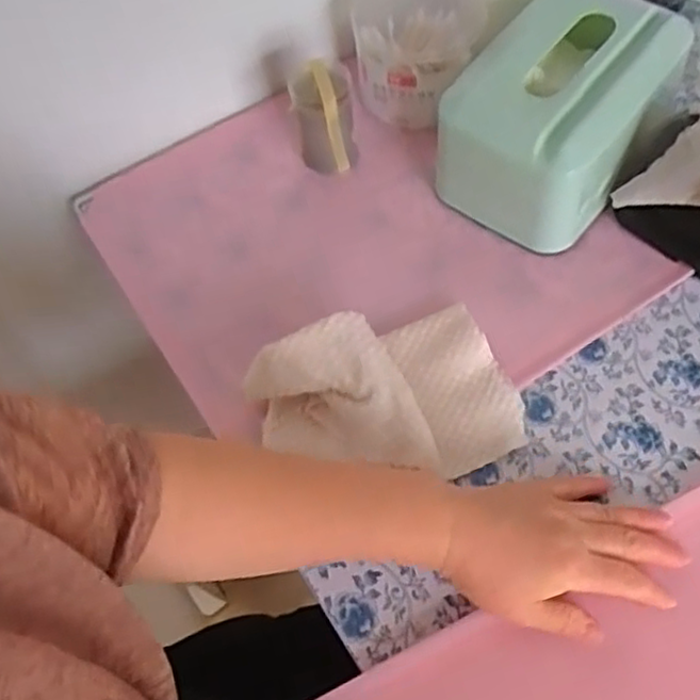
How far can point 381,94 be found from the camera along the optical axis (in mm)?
602

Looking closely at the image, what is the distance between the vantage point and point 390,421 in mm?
455

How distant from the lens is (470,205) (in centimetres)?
55.3

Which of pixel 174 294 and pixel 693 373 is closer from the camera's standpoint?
pixel 693 373

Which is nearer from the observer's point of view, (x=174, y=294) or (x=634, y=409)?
(x=634, y=409)

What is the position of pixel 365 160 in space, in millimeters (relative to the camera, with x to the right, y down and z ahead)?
(15, -155, 611)

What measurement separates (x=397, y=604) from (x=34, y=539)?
0.774 feet

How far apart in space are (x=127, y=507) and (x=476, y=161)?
1.097ft

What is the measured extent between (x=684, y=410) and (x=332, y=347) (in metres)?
0.24

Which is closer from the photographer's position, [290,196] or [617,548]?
[617,548]

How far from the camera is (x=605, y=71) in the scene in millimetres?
501

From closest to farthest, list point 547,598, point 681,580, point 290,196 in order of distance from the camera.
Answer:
point 547,598 < point 681,580 < point 290,196

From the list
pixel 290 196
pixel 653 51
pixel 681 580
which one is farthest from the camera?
pixel 290 196

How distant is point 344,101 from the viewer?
21.57 inches

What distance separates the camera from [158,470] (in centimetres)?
35.2

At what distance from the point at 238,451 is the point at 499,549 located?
0.15m

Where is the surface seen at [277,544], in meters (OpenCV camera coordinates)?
(-0.036, 0.099, 0.365)

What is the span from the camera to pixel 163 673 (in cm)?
32.9

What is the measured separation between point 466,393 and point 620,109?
0.716 ft

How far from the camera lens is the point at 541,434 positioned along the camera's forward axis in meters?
0.47

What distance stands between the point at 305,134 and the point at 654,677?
1.496 feet

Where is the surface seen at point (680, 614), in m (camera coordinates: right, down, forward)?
(0.218, 0.174, 0.458)

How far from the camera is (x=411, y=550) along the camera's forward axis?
1.221 ft
